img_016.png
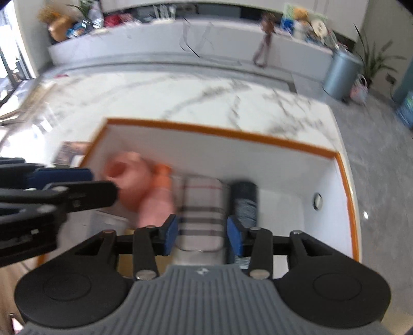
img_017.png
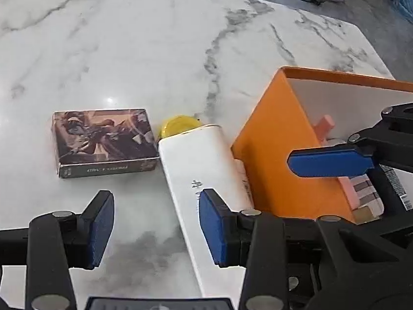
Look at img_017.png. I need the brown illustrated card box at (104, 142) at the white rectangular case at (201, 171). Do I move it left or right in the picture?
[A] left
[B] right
[B] right
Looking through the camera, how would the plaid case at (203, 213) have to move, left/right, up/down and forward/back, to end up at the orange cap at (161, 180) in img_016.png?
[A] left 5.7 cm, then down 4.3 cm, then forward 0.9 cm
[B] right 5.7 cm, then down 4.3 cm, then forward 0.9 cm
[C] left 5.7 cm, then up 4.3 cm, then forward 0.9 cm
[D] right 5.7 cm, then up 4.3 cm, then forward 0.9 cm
[C] left 5.7 cm, then up 4.3 cm, then forward 0.9 cm
